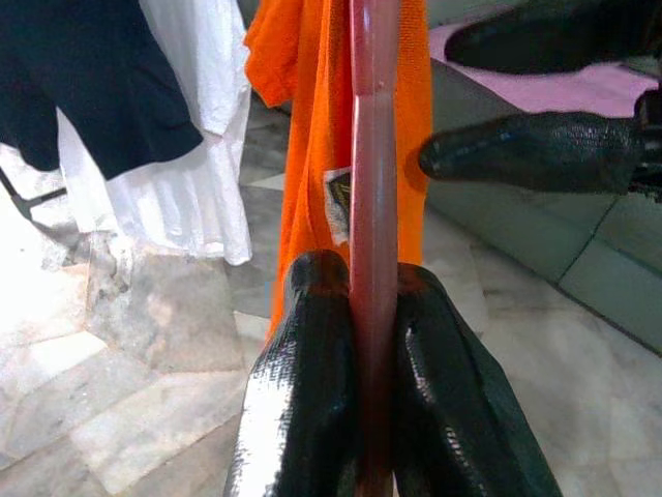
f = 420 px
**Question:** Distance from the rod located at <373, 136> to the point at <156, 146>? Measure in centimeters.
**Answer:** 75.4

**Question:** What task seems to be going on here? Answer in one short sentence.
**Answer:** Laundry seems to be being hung up or taken down.

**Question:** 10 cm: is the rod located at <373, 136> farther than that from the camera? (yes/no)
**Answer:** No

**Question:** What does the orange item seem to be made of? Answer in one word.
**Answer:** Fabric

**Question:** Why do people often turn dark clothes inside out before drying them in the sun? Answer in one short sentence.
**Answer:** It helps keep the sun from fading the color on the outside.

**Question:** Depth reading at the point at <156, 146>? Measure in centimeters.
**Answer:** 73.5

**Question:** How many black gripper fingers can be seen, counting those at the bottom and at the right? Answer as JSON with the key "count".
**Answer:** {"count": 4}

